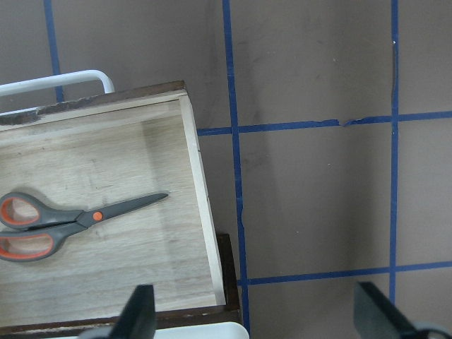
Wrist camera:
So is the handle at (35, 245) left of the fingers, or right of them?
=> left
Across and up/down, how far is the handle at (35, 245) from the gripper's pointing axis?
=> 23.1 cm left, 4.7 cm down
